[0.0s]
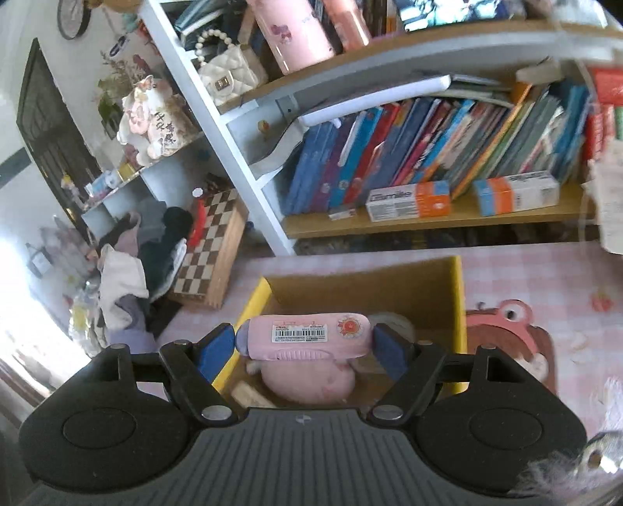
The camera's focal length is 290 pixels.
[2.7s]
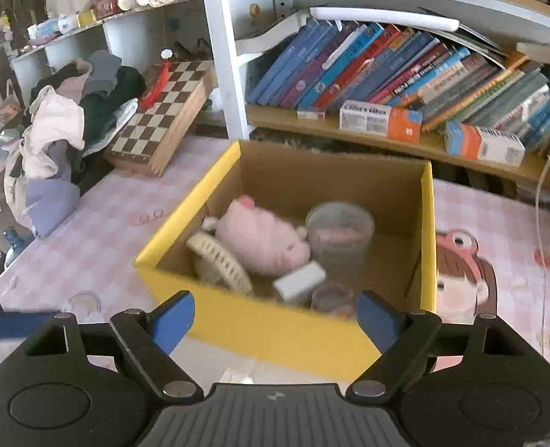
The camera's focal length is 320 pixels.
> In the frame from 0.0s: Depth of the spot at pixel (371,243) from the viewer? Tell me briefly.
Roughly 59.4 cm from the viewpoint.
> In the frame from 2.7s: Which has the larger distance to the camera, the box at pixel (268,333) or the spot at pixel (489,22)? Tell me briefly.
Farther: the spot at pixel (489,22)
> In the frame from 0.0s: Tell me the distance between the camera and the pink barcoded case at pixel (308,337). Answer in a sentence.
The camera is 13.7 cm from the pink barcoded case at pixel (308,337).
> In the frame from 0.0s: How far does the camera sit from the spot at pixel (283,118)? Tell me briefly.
68.2 cm.
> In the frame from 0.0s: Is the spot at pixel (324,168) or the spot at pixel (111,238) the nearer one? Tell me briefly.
the spot at pixel (324,168)
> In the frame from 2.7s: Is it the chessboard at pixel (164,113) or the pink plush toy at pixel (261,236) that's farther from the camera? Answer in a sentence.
The chessboard is further.
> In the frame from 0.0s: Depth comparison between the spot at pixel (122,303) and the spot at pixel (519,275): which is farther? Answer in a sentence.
The more distant is the spot at pixel (122,303).
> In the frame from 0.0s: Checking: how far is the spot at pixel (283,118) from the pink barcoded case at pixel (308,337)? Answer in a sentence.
They're about 67.7 cm apart.
